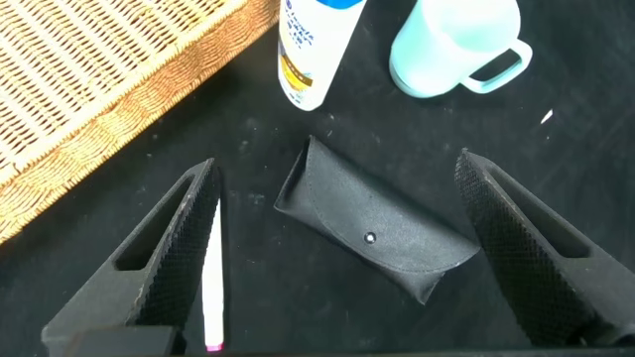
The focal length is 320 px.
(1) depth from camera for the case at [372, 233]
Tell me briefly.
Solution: From the viewpoint of this photo, the case at [372, 233] is 0.263 m away.
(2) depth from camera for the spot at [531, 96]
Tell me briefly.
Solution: From the viewpoint of this photo, the spot at [531, 96] is 0.347 m away.
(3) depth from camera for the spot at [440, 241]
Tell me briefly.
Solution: From the viewpoint of this photo, the spot at [440, 241] is 0.265 m away.
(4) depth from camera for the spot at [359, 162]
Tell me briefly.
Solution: From the viewpoint of this photo, the spot at [359, 162] is 0.306 m away.
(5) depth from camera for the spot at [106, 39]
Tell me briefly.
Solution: From the viewpoint of this photo, the spot at [106, 39] is 0.286 m away.
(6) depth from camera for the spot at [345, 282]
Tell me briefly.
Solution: From the viewpoint of this photo, the spot at [345, 282] is 0.285 m away.
